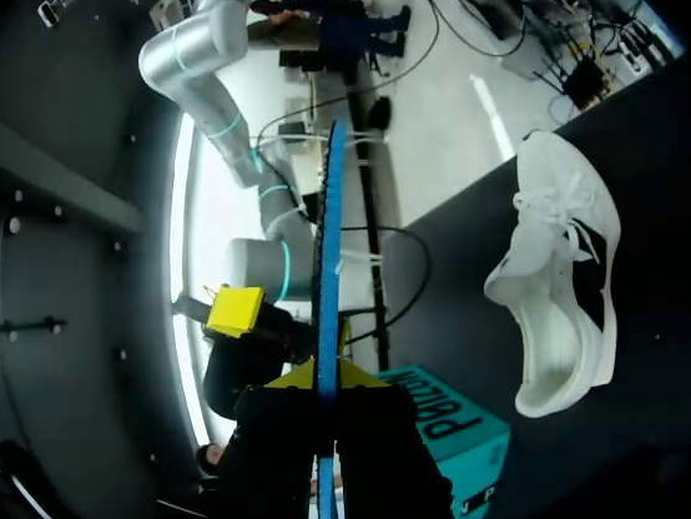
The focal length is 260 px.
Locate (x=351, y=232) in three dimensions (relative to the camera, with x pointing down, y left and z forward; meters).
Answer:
(-0.344, -0.073, 3.375)

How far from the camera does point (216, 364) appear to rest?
0.632ft

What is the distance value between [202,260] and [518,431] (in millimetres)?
3405

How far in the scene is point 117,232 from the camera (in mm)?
2133

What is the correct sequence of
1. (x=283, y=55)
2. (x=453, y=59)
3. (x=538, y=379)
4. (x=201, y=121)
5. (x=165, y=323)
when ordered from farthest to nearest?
(x=283, y=55)
(x=165, y=323)
(x=453, y=59)
(x=201, y=121)
(x=538, y=379)

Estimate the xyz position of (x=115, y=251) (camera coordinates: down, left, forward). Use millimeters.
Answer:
(-99, 2632, 2173)

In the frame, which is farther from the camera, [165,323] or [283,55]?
[283,55]

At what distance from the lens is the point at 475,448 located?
0.278 metres

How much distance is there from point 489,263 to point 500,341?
127 mm

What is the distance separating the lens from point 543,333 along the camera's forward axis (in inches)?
8.33

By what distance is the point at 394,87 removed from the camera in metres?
2.342

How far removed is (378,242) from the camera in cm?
337.6

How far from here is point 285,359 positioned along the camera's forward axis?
0.217 m

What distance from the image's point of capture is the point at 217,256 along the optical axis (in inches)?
118.39

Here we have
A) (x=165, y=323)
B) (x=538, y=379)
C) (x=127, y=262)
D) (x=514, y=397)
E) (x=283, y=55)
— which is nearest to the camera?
(x=538, y=379)

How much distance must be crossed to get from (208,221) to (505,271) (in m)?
3.456

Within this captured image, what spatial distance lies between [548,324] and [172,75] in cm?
61.7

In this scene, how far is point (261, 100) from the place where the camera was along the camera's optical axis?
336.3cm

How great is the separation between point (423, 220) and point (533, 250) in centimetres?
45.4

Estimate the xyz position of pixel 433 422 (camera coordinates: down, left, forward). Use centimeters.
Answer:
(27.7, -15.6, 37.2)

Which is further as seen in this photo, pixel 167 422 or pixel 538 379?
pixel 167 422

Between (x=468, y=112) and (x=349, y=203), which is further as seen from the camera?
(x=349, y=203)

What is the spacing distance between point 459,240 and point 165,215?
321.9 cm
